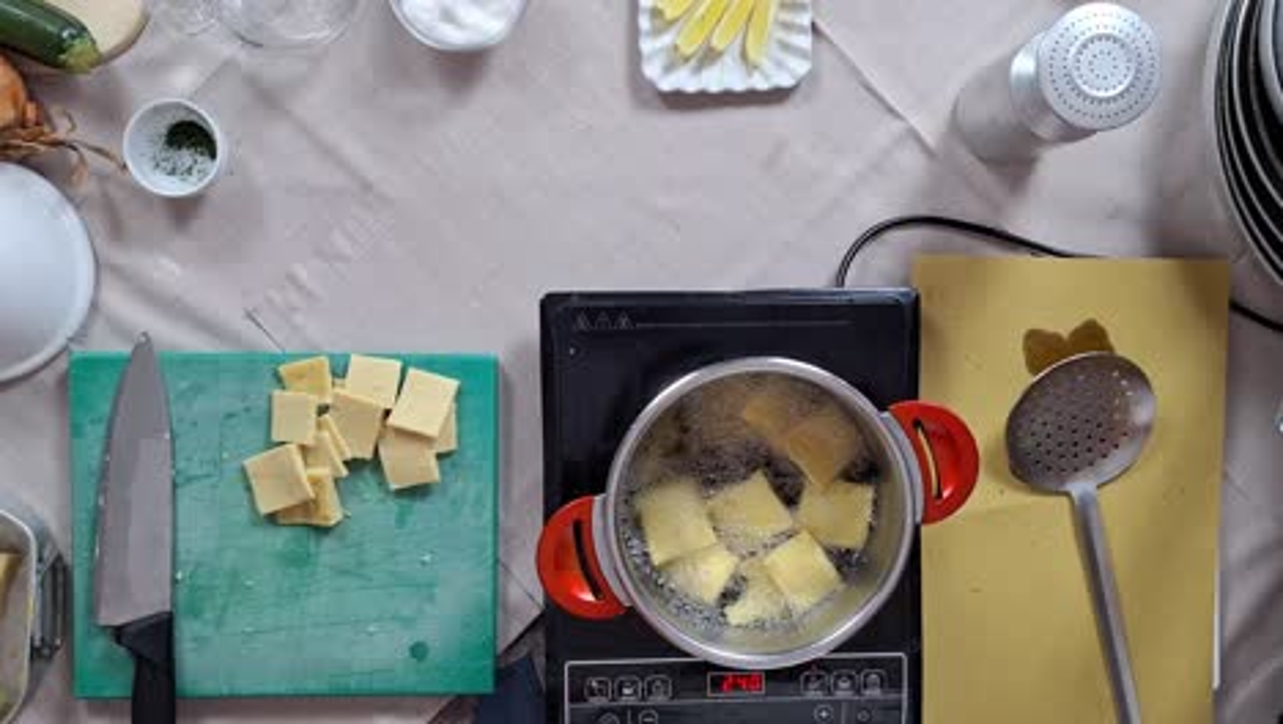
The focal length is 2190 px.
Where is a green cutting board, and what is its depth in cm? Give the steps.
Location: (300, 574)
Edge pixels: (75, 497), (492, 590)
Size in the image = √((492 − 75)² + (590 − 497)²) = 427 px
True size ≈ 31.5 cm
Depth = focal length × true size / size in the image = 2190 × 31.5 / 427 = 161.6 cm
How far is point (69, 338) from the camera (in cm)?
160.5
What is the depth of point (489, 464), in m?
1.613
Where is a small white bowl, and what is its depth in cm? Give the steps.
Location: (154, 143)
Edge pixels: (138, 111), (201, 190)
Size in the image = √((201 − 138)² + (190 − 111)²) = 101 px
True size ≈ 7.4 cm
Depth = focal length × true size / size in the image = 2190 × 7.4 / 101 = 160.5 cm
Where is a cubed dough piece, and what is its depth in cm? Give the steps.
Location: (675, 519)
Edge pixels: (667, 481), (681, 555)
Size in the image = √((681 − 667)² + (555 − 481)²) = 75 px
True size ≈ 5.1 cm
Depth = focal length × true size / size in the image = 2190 × 5.1 / 75 = 148.9 cm
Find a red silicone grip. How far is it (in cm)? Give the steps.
Location: (944, 456)
Edge pixels: (925, 404), (955, 511)
Size in the image = √((955 − 925)² + (511 − 404)²) = 111 px
True size ≈ 7.5 cm
Depth = focal length × true size / size in the image = 2190 × 7.5 / 111 = 148.0 cm
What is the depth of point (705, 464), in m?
1.510
